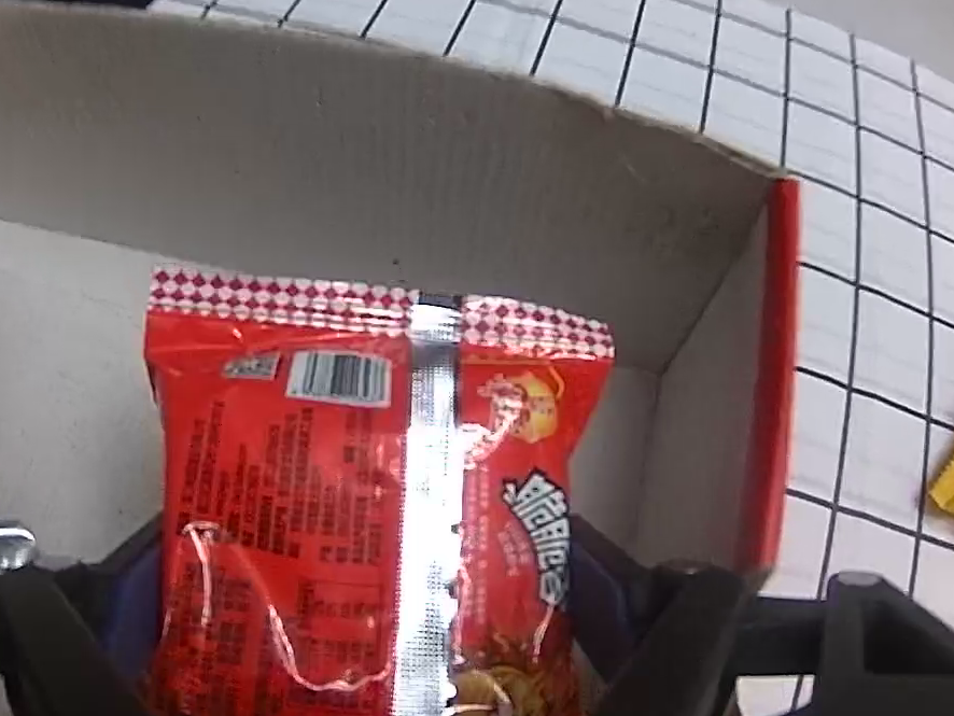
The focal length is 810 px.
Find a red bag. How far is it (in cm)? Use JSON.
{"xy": [364, 475], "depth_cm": 13.3}
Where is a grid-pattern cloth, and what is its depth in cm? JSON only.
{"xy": [943, 212], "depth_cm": 29.3}
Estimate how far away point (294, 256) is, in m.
0.260
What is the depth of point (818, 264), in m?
0.280
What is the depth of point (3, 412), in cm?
25.5
